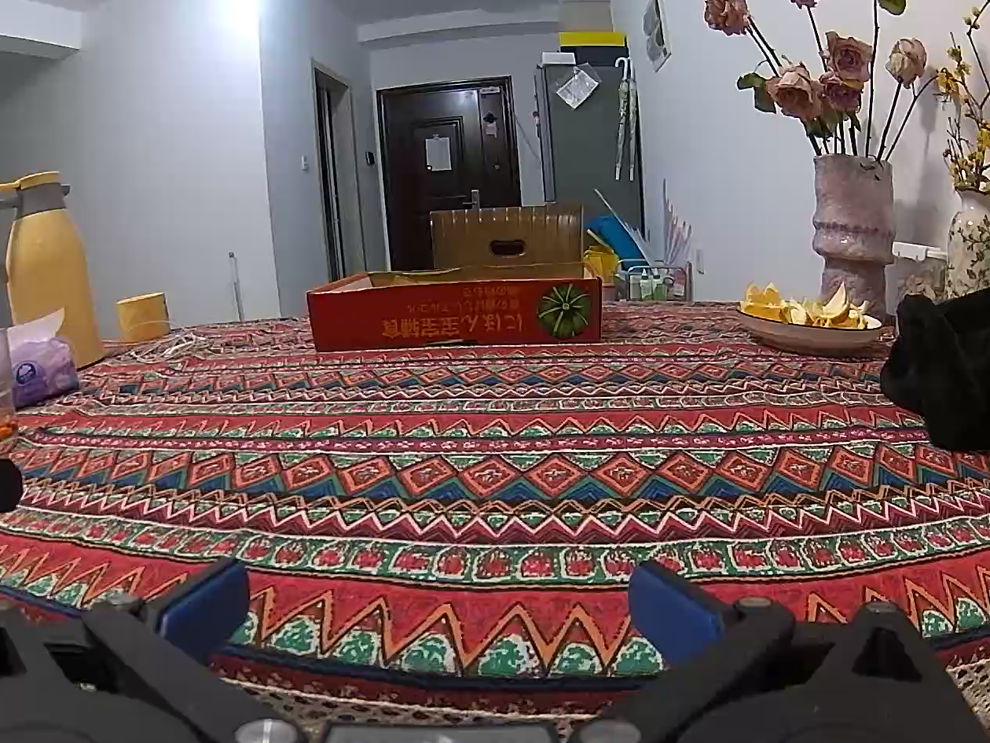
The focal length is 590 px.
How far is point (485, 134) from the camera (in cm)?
453.0
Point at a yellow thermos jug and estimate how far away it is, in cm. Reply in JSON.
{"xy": [44, 269], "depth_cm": 68.0}
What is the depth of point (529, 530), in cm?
25.9
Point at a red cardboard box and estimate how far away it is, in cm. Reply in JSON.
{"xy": [519, 304], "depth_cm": 60.2}
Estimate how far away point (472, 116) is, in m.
4.491
